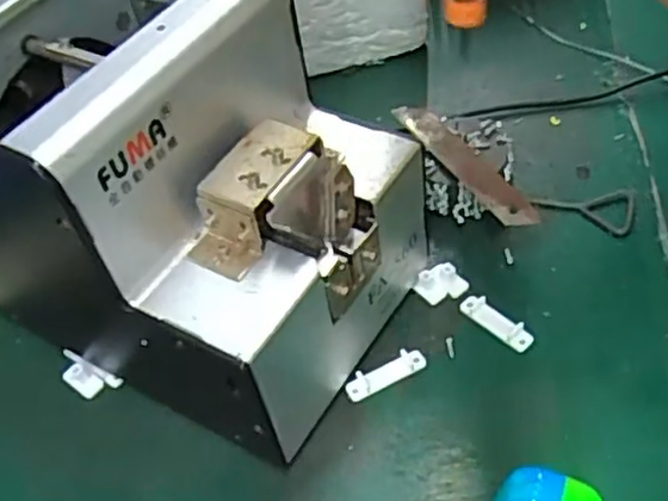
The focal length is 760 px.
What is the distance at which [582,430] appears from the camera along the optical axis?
0.305 meters

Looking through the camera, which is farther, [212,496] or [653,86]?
[653,86]

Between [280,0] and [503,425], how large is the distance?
7.51 inches

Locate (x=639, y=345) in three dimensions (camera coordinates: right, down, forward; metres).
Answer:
(0.134, 0.042, 0.327)

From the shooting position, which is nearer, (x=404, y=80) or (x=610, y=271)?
(x=610, y=271)

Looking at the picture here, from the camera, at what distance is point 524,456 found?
0.302 meters

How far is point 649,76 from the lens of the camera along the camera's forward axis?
16.98 inches

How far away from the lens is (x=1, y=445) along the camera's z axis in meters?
0.332

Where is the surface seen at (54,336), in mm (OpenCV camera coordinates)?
(-131, 41, 359)

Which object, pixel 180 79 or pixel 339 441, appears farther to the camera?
pixel 339 441

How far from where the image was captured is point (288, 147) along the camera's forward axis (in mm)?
283

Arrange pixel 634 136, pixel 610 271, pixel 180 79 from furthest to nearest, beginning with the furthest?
pixel 634 136
pixel 610 271
pixel 180 79

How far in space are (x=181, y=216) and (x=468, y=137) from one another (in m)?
0.170

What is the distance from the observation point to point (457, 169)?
0.379 meters

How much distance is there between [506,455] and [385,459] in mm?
49

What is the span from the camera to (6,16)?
0.945 ft

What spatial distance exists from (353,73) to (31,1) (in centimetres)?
23.2

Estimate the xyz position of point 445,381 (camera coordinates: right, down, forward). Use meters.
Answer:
(0.049, 0.057, 0.329)

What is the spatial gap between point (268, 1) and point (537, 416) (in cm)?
19.6

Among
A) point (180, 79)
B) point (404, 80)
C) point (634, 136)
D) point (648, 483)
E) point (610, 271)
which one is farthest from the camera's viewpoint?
point (404, 80)

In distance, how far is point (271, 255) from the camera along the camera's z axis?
28.0cm

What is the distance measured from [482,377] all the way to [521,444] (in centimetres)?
3.5

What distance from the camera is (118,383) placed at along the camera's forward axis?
1.132 feet
